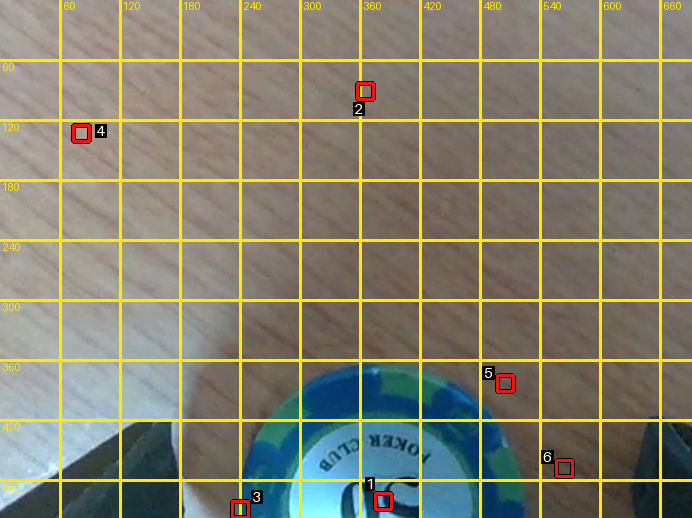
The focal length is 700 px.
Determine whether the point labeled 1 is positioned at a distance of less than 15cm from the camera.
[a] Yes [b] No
[a]
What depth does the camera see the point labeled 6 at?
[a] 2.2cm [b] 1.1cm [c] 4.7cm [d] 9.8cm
[d]
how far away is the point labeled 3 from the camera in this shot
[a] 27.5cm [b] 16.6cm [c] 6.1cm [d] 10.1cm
[d]
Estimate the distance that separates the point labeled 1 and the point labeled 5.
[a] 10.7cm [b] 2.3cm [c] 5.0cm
[b]
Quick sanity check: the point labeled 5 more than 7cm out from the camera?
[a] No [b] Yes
[b]
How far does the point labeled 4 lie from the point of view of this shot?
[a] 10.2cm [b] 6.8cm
[a]
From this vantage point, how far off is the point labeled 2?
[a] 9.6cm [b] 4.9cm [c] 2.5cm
[a]
